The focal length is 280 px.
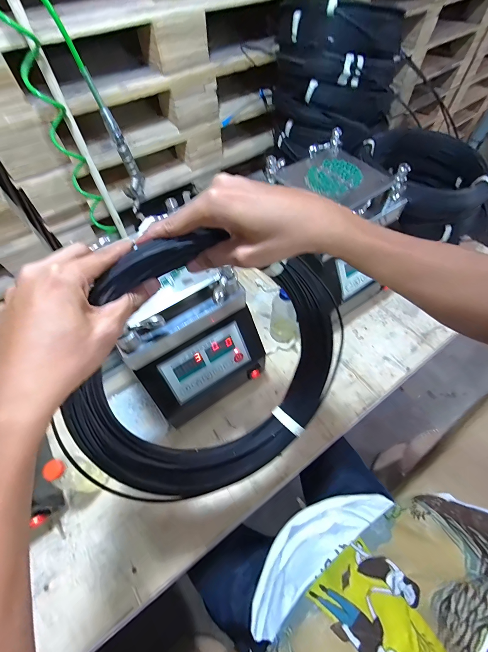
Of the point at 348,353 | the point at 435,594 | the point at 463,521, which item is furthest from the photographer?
the point at 348,353

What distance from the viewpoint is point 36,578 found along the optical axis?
46.1 centimetres

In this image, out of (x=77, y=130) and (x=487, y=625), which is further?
(x=77, y=130)

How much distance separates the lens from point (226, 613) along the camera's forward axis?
479mm

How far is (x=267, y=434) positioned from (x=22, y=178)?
0.811 metres

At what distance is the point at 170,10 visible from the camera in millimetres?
624

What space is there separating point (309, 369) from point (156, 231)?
0.255 metres

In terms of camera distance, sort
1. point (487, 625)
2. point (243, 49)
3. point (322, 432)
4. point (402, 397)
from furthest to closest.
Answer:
point (402, 397) → point (243, 49) → point (322, 432) → point (487, 625)

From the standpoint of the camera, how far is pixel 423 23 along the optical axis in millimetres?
1010

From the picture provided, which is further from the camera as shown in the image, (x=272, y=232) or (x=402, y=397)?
(x=402, y=397)

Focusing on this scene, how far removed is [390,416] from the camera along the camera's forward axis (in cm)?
131.9

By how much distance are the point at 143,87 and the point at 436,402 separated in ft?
5.679

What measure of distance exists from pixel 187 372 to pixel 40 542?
0.389 metres

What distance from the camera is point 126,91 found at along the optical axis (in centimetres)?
66.6

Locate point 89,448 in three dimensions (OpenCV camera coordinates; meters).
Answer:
(-0.149, 0.118, 0.272)

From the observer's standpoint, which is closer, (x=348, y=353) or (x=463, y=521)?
(x=463, y=521)

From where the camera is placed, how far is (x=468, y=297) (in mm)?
262

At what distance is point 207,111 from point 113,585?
1.105 m

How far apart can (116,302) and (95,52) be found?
1066 mm

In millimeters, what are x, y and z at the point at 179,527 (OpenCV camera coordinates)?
(-113, 353, 493)

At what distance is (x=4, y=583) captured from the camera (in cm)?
16.9

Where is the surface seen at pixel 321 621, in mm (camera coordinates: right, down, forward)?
(79, 300, 286)

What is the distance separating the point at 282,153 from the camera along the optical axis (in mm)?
846
